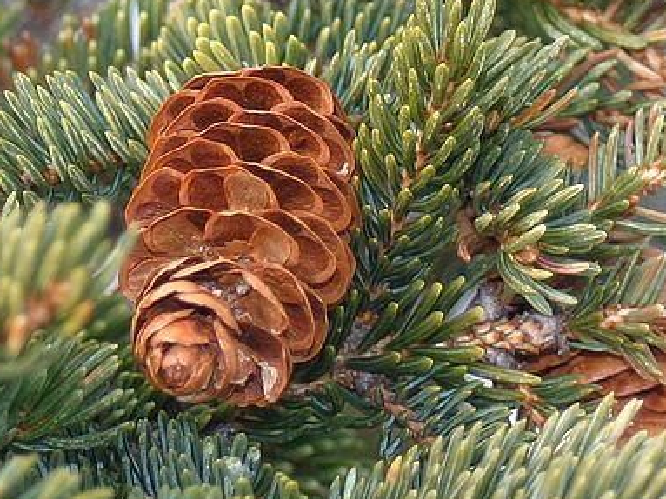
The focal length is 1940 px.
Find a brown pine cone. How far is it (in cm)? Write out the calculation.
Pixel: (239, 233)
Edge pixels: (207, 400), (270, 66)
Apparent size = √((270 − 207)² + (400 − 66)²) = 340 px
Actual size ≈ 4.3 cm
Distance from the camera = focal length × actual size / apparent size = 1940 × 4.3 / 340 = 24.5 cm
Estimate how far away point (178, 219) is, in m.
0.247
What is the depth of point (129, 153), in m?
0.258
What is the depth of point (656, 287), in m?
0.255
